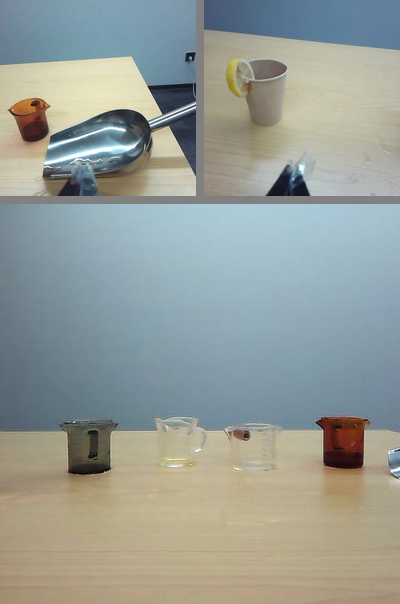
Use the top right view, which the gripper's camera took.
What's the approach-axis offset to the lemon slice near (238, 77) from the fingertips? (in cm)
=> 15.9
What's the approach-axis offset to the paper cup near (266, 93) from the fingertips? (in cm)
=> 17.4
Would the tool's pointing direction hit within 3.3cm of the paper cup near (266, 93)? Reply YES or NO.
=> NO
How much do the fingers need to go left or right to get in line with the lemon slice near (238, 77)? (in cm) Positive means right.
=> -8.5
